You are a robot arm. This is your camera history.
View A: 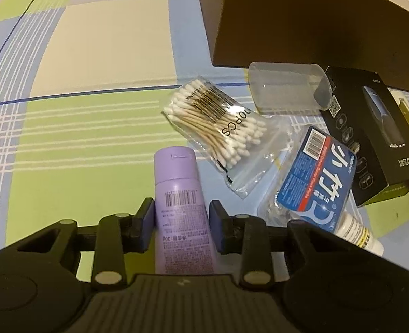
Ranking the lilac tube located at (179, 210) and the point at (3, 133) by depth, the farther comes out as the point at (3, 133).
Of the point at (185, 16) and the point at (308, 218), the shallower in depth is the point at (308, 218).
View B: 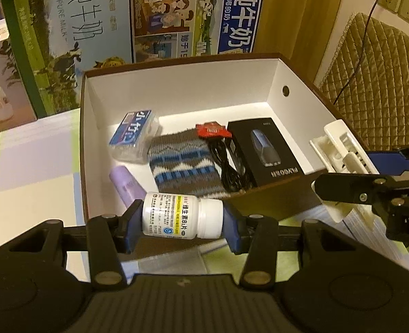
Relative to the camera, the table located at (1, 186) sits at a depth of 31.1 cm.
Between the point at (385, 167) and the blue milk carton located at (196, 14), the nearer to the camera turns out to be the point at (385, 167).
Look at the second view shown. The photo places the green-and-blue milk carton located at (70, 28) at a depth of 31.2 cm.
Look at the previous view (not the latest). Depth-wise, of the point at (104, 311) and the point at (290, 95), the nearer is the point at (104, 311).
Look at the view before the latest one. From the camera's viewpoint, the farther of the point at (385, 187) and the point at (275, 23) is the point at (275, 23).
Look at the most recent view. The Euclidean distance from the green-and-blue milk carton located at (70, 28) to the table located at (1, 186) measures 27.7 cm.
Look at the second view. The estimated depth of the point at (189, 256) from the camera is 30.4 cm.
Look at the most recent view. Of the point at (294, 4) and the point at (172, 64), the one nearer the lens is the point at (172, 64).
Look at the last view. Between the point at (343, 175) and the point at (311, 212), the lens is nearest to the point at (343, 175).
